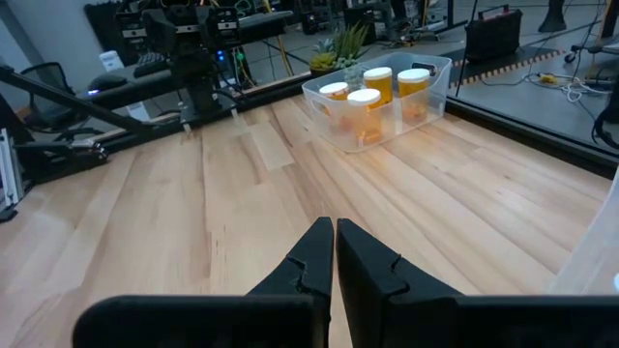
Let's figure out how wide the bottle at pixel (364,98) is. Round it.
About 4 centimeters
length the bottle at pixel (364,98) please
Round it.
About 8 centimeters
